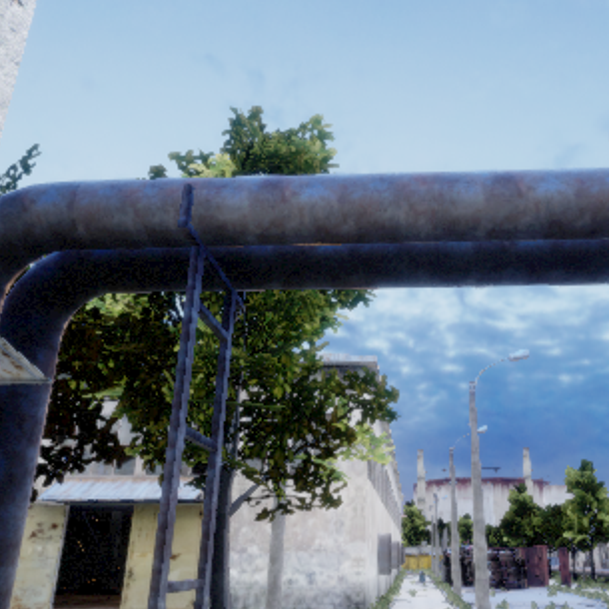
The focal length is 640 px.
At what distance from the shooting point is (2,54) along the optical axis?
16.4 feet

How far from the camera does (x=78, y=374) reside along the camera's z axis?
11.2 m

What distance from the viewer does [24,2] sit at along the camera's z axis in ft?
17.3

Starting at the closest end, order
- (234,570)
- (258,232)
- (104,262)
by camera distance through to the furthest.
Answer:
1. (258,232)
2. (104,262)
3. (234,570)

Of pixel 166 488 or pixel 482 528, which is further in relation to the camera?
pixel 482 528

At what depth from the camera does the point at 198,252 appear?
5373 millimetres

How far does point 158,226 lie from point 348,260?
5.61 ft

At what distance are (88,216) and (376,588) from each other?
29592 mm

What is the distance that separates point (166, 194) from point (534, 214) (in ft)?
9.68

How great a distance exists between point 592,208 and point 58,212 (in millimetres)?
4270

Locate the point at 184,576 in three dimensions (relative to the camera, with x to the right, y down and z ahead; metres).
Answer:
(-4.38, 10.40, 25.28)

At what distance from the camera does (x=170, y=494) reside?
15.4 ft

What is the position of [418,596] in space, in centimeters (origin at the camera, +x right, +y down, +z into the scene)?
(747, 1857, 4012)

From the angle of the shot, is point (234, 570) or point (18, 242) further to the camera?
point (234, 570)

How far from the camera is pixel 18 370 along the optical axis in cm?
242

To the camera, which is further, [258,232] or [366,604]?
[366,604]

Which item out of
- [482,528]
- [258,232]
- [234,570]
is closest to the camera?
[258,232]

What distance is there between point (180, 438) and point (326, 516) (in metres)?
21.6

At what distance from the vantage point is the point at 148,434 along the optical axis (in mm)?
10792

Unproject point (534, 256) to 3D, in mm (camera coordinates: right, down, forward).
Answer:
(2145, -445, 5676)

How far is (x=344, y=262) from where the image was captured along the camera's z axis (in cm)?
598

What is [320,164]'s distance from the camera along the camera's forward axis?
1099 centimetres

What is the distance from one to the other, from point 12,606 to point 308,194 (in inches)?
997
